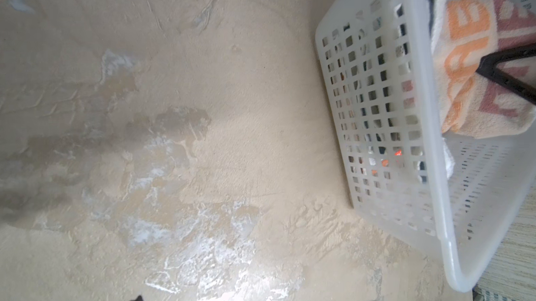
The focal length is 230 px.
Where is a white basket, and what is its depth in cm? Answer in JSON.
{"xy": [421, 200], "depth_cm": 17.2}
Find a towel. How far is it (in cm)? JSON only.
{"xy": [486, 25], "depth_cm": 22.6}
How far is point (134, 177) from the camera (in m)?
0.151
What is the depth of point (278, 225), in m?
0.213
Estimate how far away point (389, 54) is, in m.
0.157
